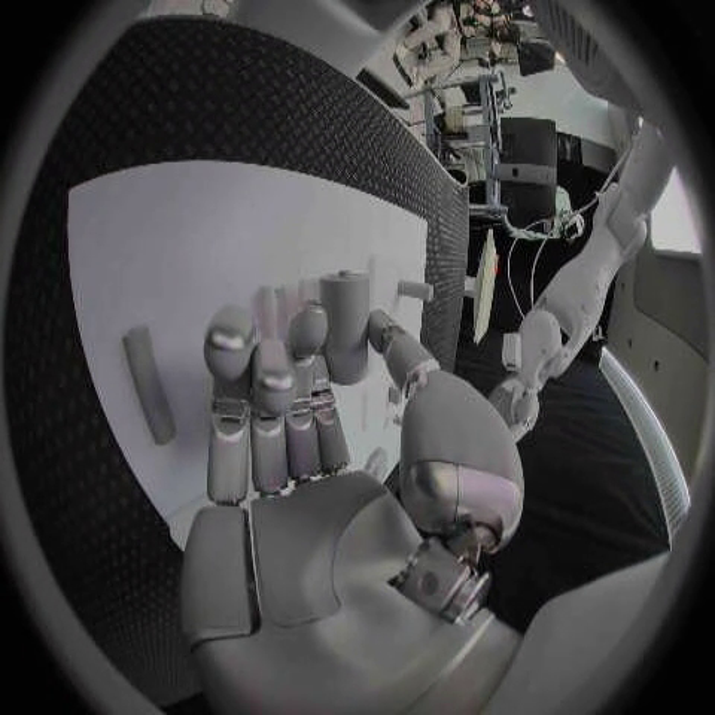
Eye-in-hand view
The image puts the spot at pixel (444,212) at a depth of 34.6 cm.
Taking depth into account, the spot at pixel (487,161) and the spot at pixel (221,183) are 125.3 cm apart.
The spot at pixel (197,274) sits 8.7 cm from the camera.
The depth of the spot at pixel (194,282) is 8.7 cm.
